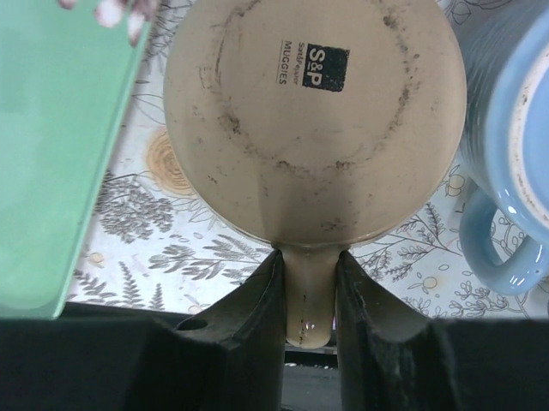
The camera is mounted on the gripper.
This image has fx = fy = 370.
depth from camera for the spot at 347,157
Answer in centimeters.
9.2 centimeters

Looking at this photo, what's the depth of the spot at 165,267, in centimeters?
25.2 centimeters

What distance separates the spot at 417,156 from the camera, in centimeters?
9.4 centimeters

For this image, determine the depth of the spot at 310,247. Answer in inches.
4.4 inches

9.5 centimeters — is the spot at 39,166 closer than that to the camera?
no

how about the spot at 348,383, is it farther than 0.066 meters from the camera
yes

